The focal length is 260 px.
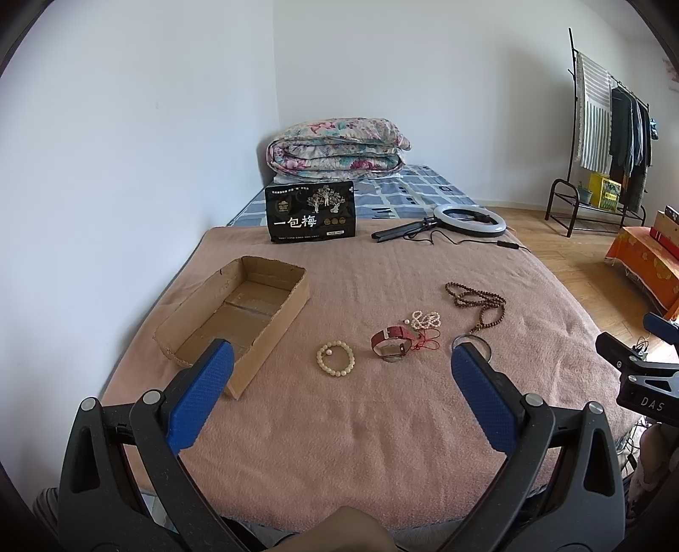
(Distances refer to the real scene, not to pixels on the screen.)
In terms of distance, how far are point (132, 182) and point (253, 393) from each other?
495mm

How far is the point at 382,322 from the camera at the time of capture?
432 mm

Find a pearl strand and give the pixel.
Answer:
(425, 319)

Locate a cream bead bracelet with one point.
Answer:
(335, 359)

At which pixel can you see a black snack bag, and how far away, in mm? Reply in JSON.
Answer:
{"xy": [312, 216], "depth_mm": 674}

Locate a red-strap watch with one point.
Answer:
[393,344]

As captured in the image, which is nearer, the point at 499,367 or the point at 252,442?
the point at 252,442

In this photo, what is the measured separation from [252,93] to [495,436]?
144.6 cm

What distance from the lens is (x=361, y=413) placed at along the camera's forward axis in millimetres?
297

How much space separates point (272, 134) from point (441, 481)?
1677 millimetres

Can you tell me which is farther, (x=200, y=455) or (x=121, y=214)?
(x=121, y=214)

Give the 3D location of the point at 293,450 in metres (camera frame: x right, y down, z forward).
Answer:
(-0.057, 0.217, 0.255)

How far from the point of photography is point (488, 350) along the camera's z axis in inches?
14.08

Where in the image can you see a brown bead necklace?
(478,302)

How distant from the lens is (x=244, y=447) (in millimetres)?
253

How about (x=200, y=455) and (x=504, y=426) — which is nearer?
(x=504, y=426)

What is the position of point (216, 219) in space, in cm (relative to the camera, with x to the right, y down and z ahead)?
(-42.6, -16.8, 81.8)

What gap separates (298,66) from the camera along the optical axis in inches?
52.13

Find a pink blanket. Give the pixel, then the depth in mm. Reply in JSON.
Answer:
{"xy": [382, 425], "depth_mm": 280}

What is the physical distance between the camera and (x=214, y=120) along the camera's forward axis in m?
0.74

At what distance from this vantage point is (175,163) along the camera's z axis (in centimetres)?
56.5

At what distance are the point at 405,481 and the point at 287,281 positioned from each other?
0.40 m

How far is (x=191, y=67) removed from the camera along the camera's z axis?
527 mm
